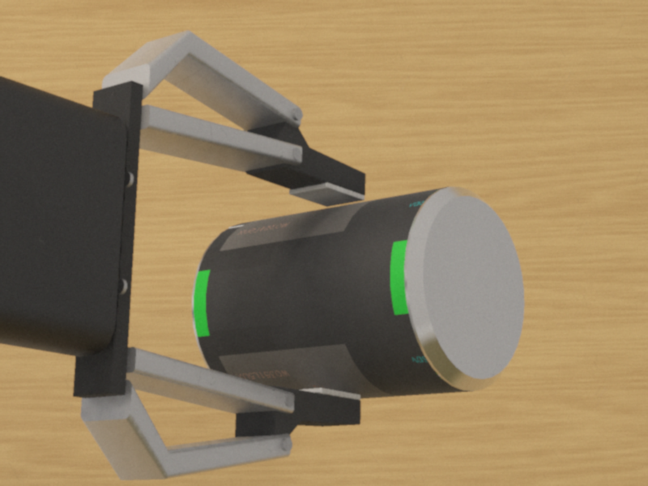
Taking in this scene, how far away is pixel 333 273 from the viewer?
1.633ft

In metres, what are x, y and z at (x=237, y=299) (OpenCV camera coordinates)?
(-0.032, 0.021, 0.525)

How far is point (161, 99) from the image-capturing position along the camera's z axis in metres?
1.689

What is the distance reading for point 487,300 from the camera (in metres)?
0.507

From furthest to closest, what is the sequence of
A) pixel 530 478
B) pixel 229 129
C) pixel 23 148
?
pixel 530 478 → pixel 229 129 → pixel 23 148

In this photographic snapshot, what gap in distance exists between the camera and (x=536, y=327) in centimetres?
158.7

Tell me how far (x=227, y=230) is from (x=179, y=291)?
1054 millimetres

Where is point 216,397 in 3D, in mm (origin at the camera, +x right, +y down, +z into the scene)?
(-35, 51, 461)

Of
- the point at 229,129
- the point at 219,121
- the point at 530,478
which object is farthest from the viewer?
the point at 219,121

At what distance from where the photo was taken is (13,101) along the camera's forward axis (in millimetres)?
403

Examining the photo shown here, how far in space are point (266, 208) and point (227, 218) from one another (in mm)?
48

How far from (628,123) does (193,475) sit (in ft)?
2.166

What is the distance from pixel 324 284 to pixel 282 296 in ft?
0.066

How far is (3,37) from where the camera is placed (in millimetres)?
1718

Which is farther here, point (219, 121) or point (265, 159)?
point (219, 121)

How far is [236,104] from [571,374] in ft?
3.714

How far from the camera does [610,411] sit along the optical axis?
155.2cm

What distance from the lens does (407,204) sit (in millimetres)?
497

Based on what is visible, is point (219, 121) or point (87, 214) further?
point (219, 121)

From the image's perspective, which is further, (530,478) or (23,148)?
(530,478)

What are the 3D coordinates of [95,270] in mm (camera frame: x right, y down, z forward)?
(-68, 8, 419)

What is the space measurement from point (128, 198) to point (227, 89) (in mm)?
67

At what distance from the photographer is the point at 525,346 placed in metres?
1.579
